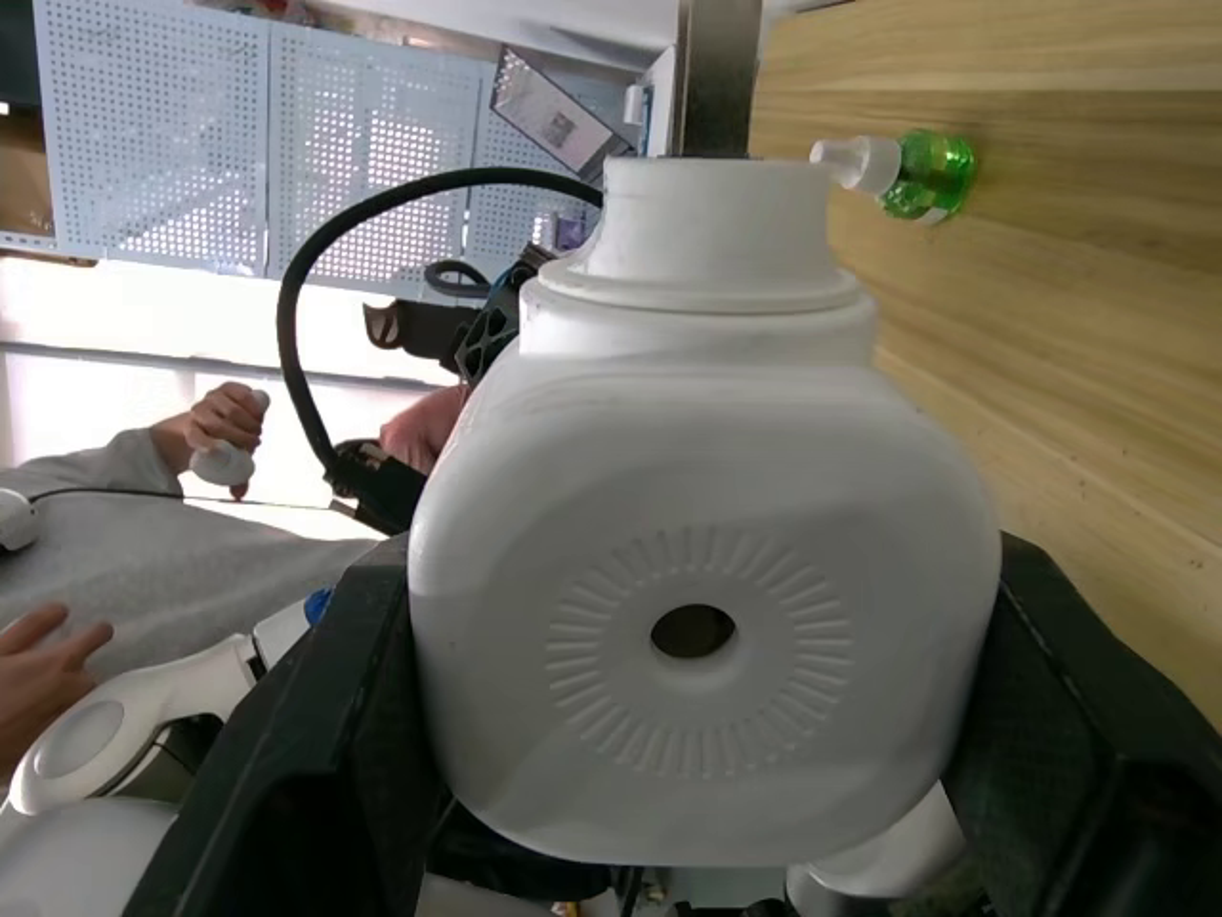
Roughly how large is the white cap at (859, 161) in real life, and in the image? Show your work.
Physical size ~ 4.5 cm
Opposite edges: (811, 149), (898, 171)
Size in pixels = sqrt((898 - 811)**2 + (171 - 149)**2) = 90 px
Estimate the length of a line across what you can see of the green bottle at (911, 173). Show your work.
Physical size ~ 8.2 cm
Opposite edges: (812, 149), (968, 187)
Size in pixels = sqrt((968 - 812)**2 + (187 - 149)**2) = 161 px
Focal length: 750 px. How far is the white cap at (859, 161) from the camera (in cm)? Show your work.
Distance = focal length * physical size / size in pixels = 750 * 4.5 / 90 = 37.5 cm
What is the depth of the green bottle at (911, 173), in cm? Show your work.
Distance = focal length * physical size / size in pixels = 750 * 8.2 / 161 = 38.2 cm
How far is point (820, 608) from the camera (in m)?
0.07
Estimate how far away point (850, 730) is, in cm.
7.5
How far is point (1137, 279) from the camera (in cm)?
28.3
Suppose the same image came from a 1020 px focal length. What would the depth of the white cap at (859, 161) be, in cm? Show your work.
Distance = focal length * physical size / size in pixels = 1020 * 4.5 / 90 = 51.0 cm
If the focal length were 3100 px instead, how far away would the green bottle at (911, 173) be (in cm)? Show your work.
Distance = focal length * physical size / size in pixels = 3100 * 8.2 / 161 = 157.9 cm
